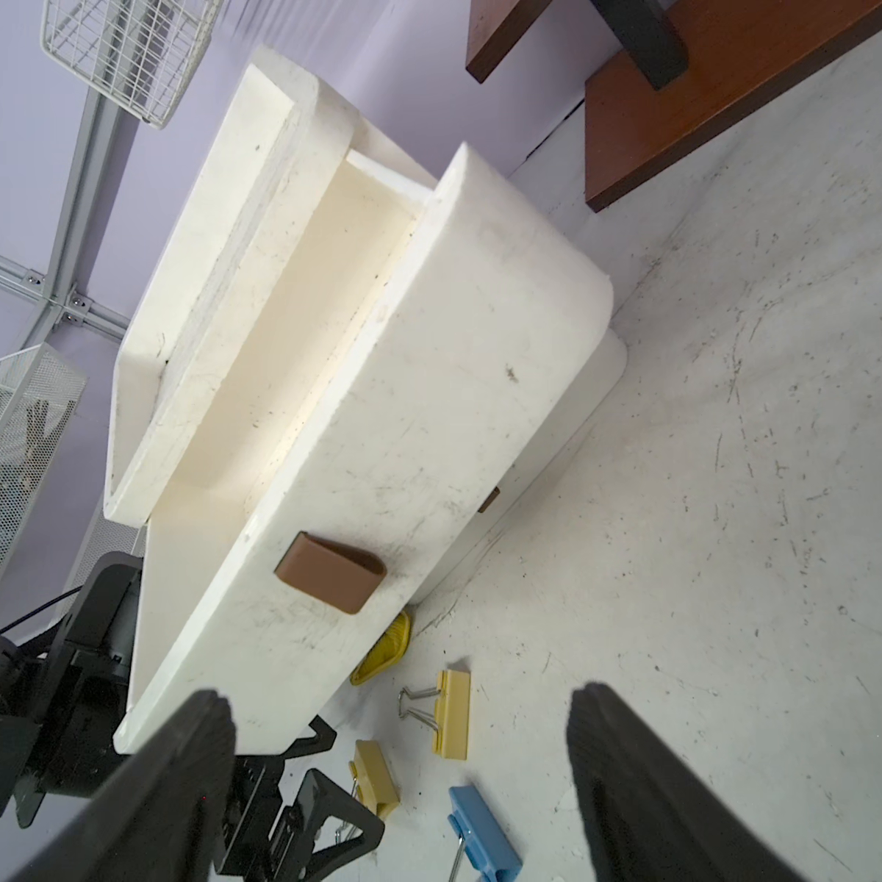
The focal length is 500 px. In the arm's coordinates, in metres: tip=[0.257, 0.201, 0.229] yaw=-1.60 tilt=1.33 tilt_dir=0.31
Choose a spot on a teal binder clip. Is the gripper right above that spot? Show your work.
Teal binder clip: pixel (483, 843)
Going straight down, the gripper lands at: (836, 800)
Offset right in the picture ≈ -0.180 m
Offset up in the picture ≈ -0.009 m
Picture right, in the arm's axes = (cos(yaw), sin(yaw)) = (cos(-1.60), sin(-1.60)) = (-0.029, -1.000)
Picture up, in the arm's axes = (-sin(yaw), cos(yaw)) = (1.000, -0.029)
Move = offset right · picture right + offset up · picture up = -0.180 · (-0.029, -1.000) + (-0.009) · (1.000, -0.029) = (-0.004, 0.180) m
New position = tip + move = (0.257, 0.201) + (-0.004, 0.180) = (0.253, 0.381) m
Distance to move = √((-0.004)² + 0.180²) = 0.180 m
Lined up (within 0.02 m)? 0.180 ≥ 0.02, so no
